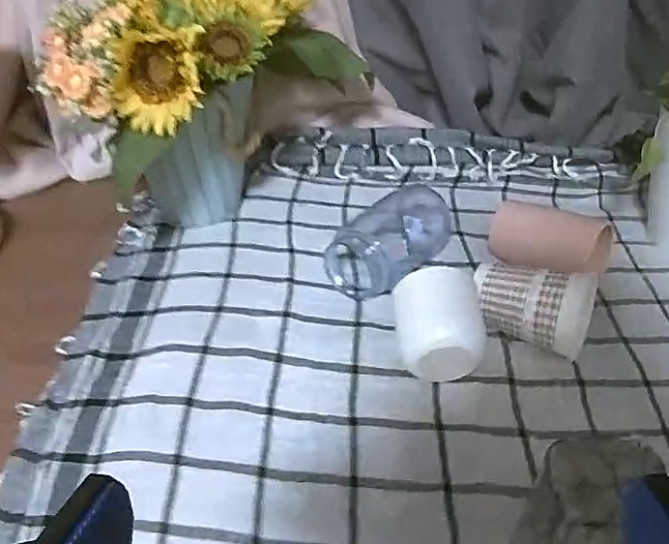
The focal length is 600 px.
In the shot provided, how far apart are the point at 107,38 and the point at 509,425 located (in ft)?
1.420

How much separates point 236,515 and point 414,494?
4.41 inches

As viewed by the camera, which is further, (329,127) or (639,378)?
(329,127)

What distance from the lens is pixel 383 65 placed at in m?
0.725

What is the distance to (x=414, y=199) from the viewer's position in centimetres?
53.2

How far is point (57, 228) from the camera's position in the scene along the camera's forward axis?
2.126 feet

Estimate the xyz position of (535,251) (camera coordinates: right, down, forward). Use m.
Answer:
(0.179, -0.020, 0.513)

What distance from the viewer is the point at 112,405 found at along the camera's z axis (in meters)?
0.416

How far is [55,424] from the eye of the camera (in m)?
0.399

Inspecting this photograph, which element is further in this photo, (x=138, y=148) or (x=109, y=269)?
(x=109, y=269)

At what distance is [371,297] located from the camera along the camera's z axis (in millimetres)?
516

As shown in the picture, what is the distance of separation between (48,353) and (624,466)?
0.446 metres

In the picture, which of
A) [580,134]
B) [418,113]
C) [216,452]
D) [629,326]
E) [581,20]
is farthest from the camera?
[418,113]

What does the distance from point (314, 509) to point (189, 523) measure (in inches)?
3.08

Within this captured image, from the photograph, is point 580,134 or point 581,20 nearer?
point 581,20

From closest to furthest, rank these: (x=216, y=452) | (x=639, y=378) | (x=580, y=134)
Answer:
1. (x=216, y=452)
2. (x=639, y=378)
3. (x=580, y=134)

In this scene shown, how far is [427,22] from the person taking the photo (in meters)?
0.621

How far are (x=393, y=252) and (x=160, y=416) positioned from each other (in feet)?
0.755

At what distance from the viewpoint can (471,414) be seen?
40.5cm

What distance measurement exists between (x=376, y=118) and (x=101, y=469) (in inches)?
21.04

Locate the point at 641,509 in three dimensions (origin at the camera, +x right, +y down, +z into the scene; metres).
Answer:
(0.056, 0.043, 0.093)

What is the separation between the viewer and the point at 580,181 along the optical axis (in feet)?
2.257

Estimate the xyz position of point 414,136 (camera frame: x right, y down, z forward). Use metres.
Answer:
(0.095, -0.164, 0.707)
